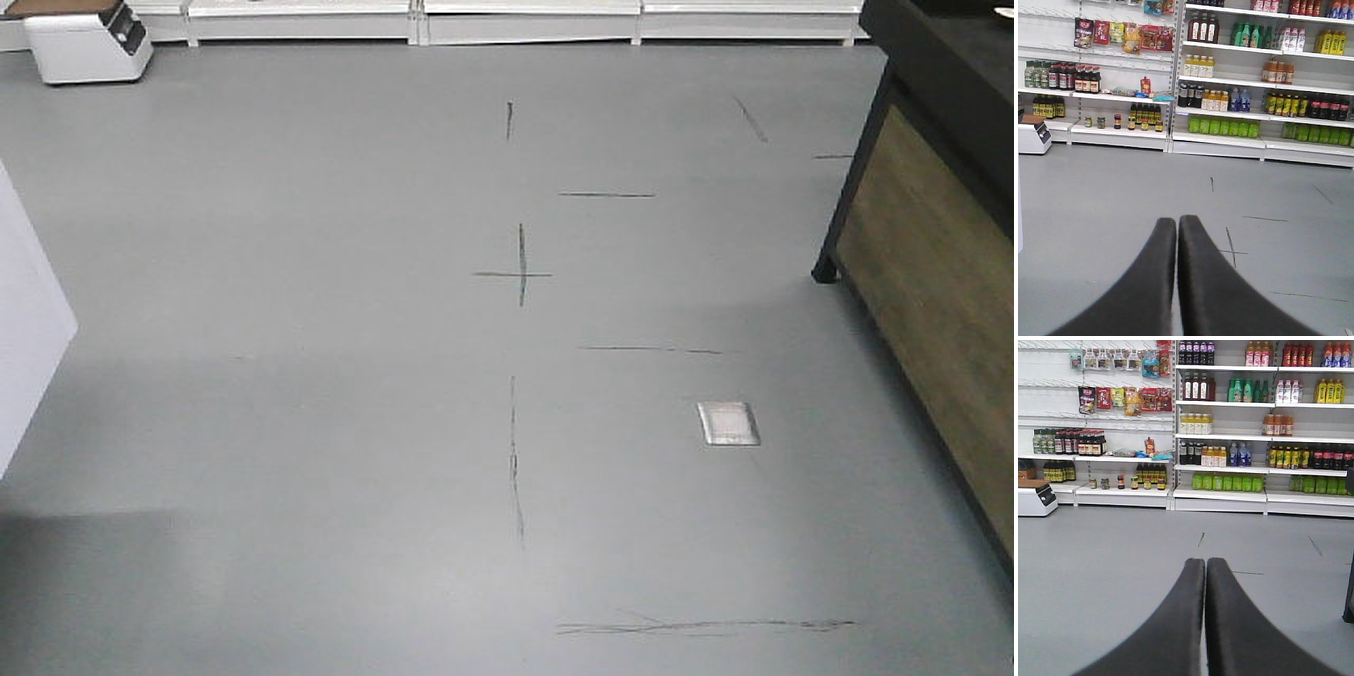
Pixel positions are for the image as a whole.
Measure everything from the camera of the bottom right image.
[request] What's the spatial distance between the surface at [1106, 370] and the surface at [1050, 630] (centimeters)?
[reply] 248.3 centimeters
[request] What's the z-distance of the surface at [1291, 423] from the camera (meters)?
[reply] 3.113 meters
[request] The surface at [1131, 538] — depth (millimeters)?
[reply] 2635 millimeters
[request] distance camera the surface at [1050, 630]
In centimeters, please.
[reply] 163.6 centimeters
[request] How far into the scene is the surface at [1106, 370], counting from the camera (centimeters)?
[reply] 328.9 centimeters
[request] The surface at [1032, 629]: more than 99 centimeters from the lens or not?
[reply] yep
